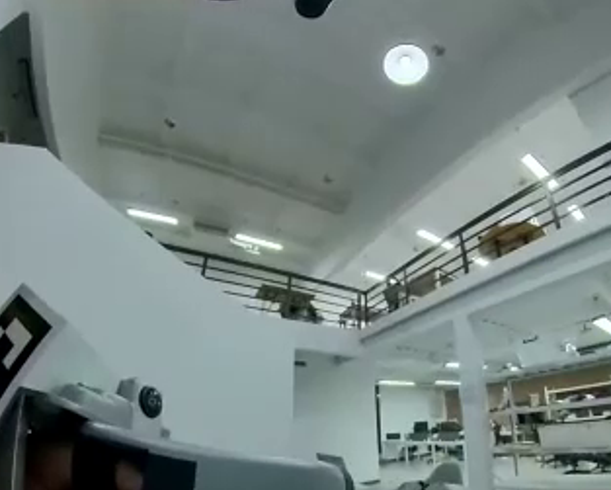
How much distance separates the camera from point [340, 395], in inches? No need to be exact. about 220 inches
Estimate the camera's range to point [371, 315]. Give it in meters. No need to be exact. about 5.57 meters
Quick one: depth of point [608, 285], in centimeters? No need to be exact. about 225 centimeters
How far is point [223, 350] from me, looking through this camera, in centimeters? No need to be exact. about 285 centimeters
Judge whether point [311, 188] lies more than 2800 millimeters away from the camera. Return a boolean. true
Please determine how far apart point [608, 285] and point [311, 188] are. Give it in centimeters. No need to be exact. about 553 centimeters
